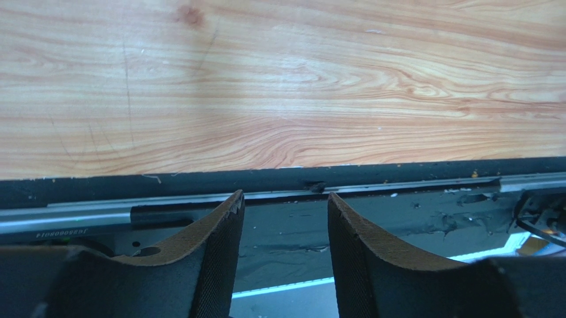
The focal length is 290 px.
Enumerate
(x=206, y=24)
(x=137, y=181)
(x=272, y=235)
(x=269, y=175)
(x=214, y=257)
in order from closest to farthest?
1. (x=214, y=257)
2. (x=206, y=24)
3. (x=137, y=181)
4. (x=269, y=175)
5. (x=272, y=235)

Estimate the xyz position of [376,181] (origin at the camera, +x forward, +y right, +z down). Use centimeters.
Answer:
(31.3, 9.7, 2.1)

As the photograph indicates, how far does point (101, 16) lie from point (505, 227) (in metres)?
0.506

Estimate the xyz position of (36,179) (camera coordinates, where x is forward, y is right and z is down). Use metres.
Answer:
(0.203, -0.180, 0.012)

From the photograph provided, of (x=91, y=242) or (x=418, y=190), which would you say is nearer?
(x=91, y=242)

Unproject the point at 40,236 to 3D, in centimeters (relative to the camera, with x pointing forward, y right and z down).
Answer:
(22.2, -19.2, 5.8)

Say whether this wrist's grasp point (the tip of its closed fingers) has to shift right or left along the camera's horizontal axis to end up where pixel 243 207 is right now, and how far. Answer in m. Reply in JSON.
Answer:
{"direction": "left", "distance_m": 0.021}

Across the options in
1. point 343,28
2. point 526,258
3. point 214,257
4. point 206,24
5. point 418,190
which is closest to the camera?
point 526,258

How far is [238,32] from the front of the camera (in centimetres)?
19.2

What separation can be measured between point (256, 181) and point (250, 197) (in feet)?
0.056

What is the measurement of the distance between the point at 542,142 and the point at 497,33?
17.6 centimetres

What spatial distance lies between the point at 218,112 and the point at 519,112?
311 millimetres

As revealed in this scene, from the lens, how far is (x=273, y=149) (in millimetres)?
244

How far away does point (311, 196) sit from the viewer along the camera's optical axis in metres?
0.288

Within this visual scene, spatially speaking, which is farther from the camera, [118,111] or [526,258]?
[118,111]

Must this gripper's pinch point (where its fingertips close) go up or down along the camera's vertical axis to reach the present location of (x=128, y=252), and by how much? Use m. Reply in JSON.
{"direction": "down", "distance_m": 0.058}

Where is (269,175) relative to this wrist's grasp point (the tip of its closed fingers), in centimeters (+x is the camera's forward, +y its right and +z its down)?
(11.4, -1.5, -0.7)

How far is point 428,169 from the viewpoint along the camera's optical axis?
1.069 ft

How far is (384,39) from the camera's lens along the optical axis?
22.1 cm

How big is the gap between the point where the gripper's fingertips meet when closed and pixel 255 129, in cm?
9.6

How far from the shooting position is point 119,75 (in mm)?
185

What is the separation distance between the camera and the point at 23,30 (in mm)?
161

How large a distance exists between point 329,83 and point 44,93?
194 millimetres

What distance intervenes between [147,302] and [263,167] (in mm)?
199

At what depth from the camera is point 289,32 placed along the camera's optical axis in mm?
200

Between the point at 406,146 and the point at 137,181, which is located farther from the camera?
the point at 406,146

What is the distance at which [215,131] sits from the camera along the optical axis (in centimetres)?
22.2
